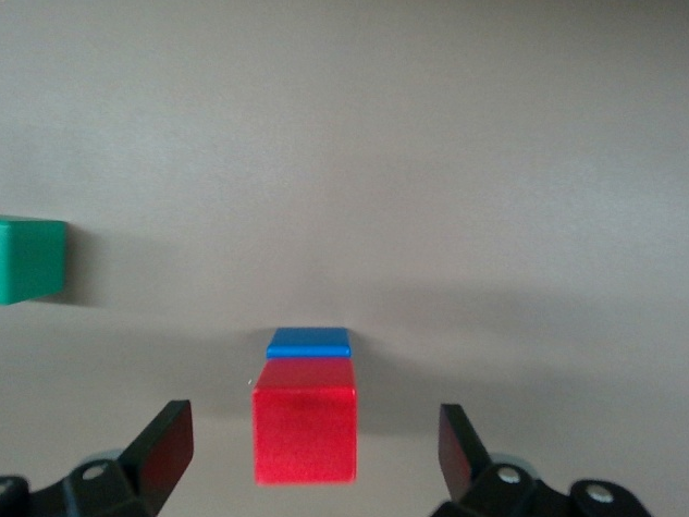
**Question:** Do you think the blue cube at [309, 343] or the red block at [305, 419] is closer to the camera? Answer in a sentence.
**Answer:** Of the blue cube at [309, 343] and the red block at [305, 419], the lower depth value goes to the red block.

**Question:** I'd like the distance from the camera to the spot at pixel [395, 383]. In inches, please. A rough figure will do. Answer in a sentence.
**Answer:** The spot at pixel [395, 383] appears at a camera distance of 12 in.

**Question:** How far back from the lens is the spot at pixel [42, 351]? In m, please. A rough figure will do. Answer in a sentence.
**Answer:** The estimated depth of the spot at pixel [42, 351] from the camera is 0.30 m.

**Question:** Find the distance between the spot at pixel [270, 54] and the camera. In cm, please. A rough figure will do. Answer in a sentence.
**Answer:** Seen from the camera, the spot at pixel [270, 54] lies at a depth of 28 cm.

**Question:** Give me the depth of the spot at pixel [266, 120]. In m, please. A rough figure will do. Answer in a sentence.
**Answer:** Measured from the camera, the spot at pixel [266, 120] is 0.29 m away.

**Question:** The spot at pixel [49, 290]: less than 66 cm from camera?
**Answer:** yes

